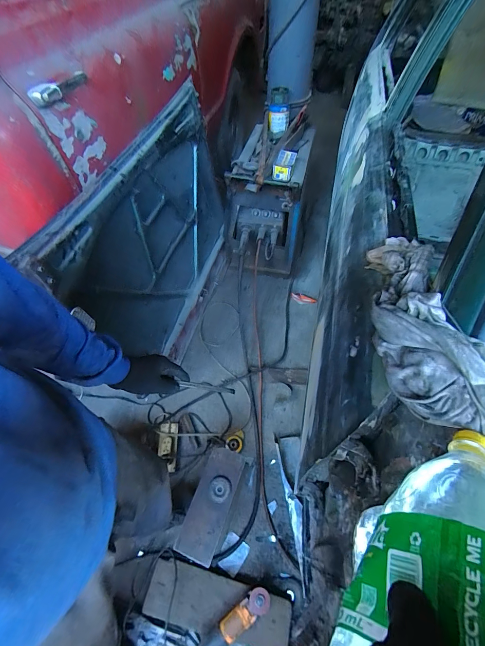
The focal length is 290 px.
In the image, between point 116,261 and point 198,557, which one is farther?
point 116,261

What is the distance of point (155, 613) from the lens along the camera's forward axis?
101.0 cm

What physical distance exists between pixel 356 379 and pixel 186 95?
1.45 meters

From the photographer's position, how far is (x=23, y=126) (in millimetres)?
745

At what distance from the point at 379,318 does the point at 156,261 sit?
1195 mm

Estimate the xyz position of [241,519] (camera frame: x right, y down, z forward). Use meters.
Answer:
(-0.003, 0.779, 1.163)

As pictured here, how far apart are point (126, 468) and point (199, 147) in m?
1.49

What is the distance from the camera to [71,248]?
89.4 cm

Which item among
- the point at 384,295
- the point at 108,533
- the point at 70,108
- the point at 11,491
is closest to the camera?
the point at 11,491

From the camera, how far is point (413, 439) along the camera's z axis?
0.32 m

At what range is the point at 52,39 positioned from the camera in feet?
2.63

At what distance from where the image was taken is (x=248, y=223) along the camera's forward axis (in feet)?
4.90

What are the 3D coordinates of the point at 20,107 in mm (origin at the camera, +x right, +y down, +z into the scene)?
(-553, -539, 732)

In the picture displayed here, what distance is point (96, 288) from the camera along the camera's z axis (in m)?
1.02

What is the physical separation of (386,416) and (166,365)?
17.04 inches

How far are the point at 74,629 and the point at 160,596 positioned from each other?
0.74 meters

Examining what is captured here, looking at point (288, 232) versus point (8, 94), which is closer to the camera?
point (8, 94)

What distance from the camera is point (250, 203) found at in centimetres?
137.8

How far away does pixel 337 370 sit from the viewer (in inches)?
17.80

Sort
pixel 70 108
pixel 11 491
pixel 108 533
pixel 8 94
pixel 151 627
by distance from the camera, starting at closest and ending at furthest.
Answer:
pixel 11 491
pixel 108 533
pixel 8 94
pixel 70 108
pixel 151 627

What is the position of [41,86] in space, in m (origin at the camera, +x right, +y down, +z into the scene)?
(-0.515, -0.606, 0.751)

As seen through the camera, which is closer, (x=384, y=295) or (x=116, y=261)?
(x=384, y=295)

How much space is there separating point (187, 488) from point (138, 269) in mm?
919
